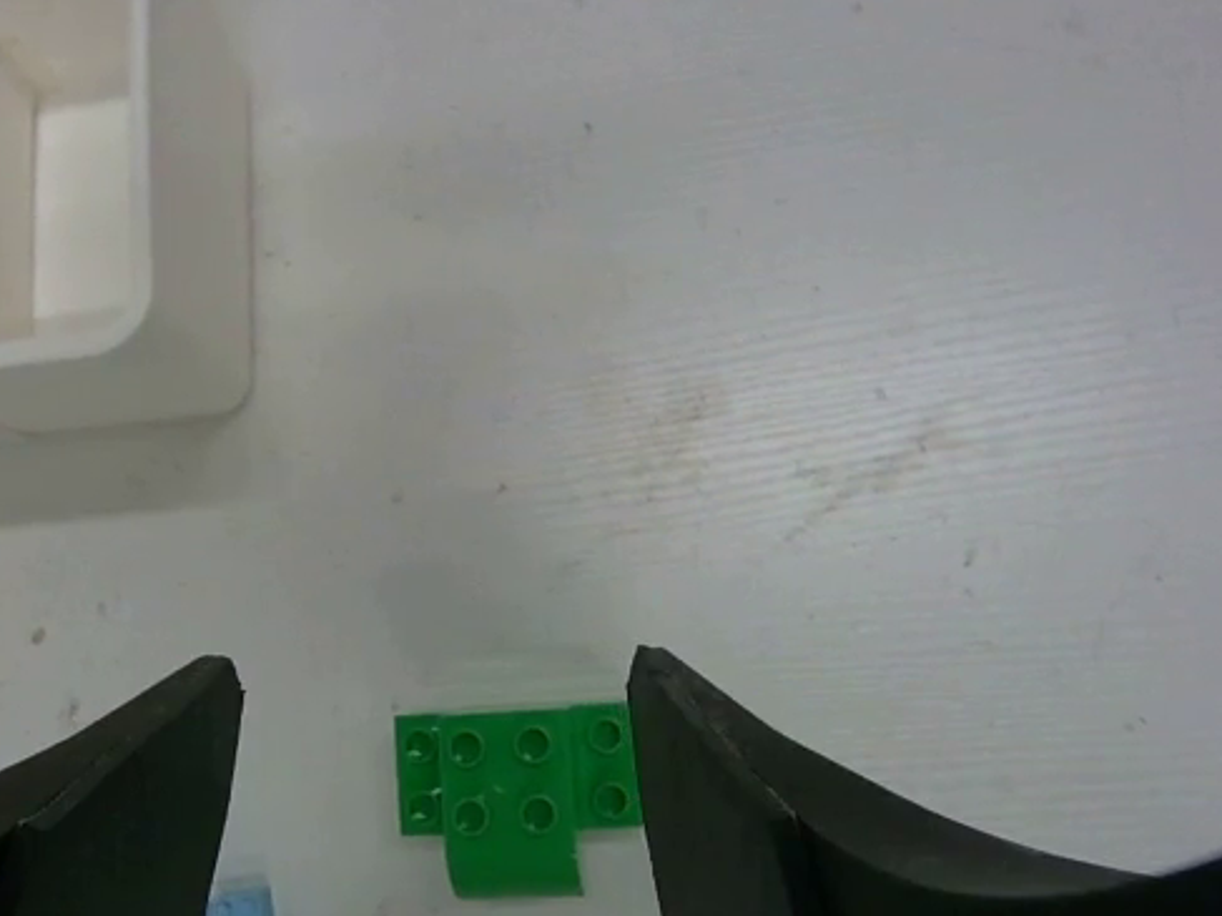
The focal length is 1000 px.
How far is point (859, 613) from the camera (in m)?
0.281
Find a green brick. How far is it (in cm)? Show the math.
Pixel: (513, 794)
Opposite edges: (513, 712), (526, 897)
Apparent size = √((526 - 513)² + (897 - 712)²) = 185 px
Actual size ≈ 4.4 cm
Distance = focal length · actual size / apparent size = 1000 · 4.4 / 185 = 23.8 cm
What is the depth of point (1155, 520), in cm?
27.0
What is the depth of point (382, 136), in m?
0.322
